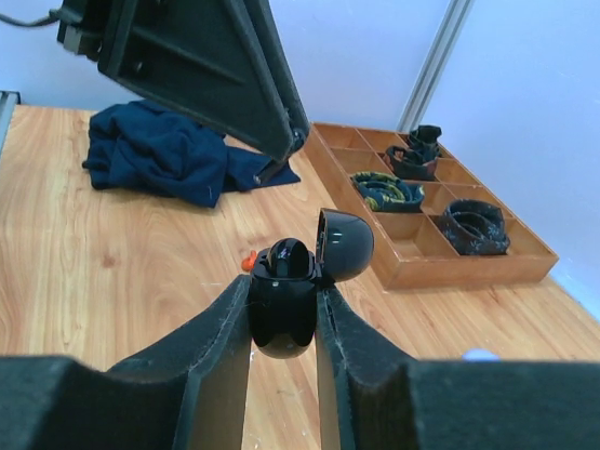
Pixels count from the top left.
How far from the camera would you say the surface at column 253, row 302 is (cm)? 12.5
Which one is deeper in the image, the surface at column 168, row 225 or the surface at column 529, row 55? surface at column 529, row 55
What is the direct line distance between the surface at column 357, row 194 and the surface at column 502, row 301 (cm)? 23.2
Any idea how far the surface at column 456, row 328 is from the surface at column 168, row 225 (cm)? 35.3
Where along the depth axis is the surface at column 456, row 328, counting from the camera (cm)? 47.5
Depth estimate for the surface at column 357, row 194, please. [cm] 56.3
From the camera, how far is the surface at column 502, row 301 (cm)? 53.6
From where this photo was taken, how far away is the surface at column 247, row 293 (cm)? 12.7
